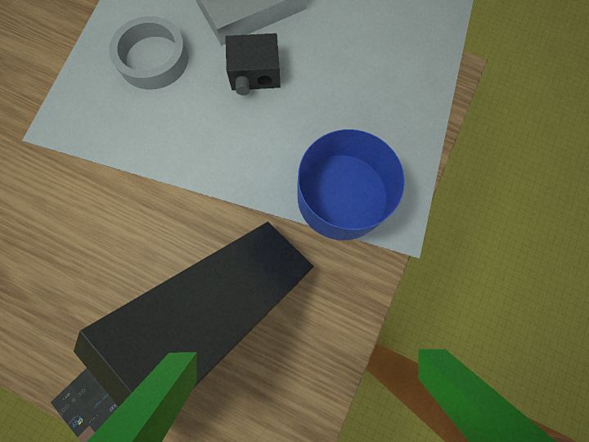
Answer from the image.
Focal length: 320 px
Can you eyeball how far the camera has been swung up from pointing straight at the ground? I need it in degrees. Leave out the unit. 14
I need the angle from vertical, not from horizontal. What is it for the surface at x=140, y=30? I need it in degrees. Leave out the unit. 0
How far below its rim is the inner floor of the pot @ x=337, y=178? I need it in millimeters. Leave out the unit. 63
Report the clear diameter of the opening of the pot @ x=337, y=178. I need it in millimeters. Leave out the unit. 112
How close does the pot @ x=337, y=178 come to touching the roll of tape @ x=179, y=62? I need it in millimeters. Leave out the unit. 221
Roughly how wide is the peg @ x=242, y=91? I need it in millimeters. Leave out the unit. 18
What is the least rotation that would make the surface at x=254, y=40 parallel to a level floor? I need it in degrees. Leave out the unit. 0
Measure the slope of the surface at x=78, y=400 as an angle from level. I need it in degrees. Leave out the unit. 0
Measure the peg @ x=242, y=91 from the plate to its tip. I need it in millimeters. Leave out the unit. 16
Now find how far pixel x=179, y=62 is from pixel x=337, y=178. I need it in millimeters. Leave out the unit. 261
